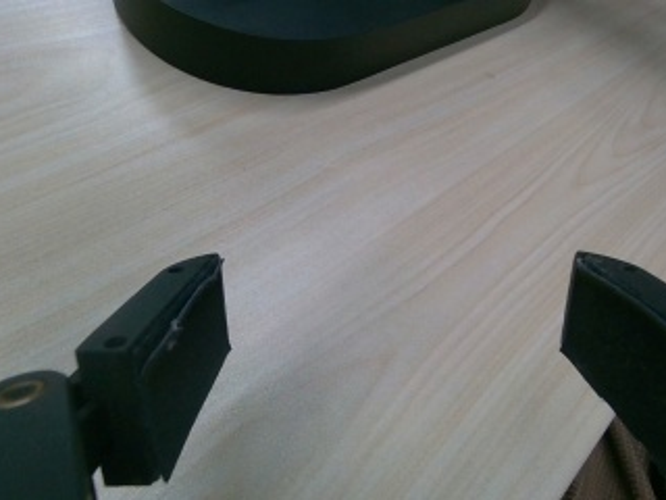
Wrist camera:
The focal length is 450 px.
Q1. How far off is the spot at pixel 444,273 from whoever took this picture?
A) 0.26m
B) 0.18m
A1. B) 0.18m

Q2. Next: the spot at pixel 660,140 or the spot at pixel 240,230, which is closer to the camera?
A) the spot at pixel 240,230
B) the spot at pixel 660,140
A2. A) the spot at pixel 240,230

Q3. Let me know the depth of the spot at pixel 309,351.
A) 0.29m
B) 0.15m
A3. B) 0.15m

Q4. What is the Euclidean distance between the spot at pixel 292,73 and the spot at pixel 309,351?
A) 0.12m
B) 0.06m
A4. A) 0.12m

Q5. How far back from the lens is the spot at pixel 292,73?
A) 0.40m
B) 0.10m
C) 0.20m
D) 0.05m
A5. C) 0.20m

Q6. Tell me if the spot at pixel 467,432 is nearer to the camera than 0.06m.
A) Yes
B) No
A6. B) No

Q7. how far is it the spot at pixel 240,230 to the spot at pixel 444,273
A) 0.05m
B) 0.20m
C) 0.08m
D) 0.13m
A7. C) 0.08m

